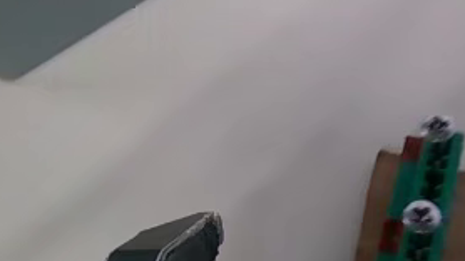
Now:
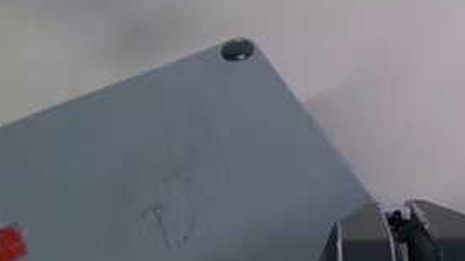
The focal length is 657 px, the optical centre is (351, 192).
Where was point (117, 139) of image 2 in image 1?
out of view
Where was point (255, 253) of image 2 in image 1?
out of view
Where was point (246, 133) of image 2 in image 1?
out of view
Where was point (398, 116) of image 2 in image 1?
out of view
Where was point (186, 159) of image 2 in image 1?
out of view
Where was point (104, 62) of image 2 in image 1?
out of view
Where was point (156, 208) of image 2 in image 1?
out of view
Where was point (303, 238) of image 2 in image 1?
out of view
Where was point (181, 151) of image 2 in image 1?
out of view
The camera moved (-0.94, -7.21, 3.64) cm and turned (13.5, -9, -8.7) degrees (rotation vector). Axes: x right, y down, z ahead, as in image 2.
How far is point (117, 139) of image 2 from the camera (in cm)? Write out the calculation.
Same point in image 1: out of view, so can't triangulate
Depth by eye ≈ 13.3 cm
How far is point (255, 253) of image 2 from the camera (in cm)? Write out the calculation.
Same point in image 1: out of view, so can't triangulate
Depth by eye ≈ 11.4 cm
